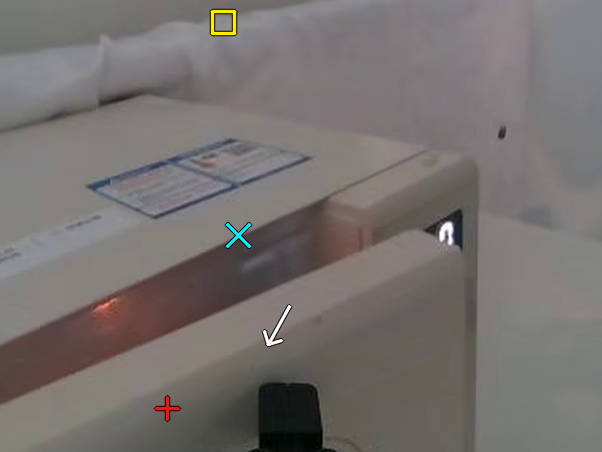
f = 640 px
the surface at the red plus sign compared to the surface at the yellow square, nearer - The surface at the red plus sign
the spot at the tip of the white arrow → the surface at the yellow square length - 42.4 centimetres
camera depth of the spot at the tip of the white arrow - 17.6 centimetres
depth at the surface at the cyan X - 23.5 centimetres
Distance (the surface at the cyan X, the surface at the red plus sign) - 8.4 centimetres
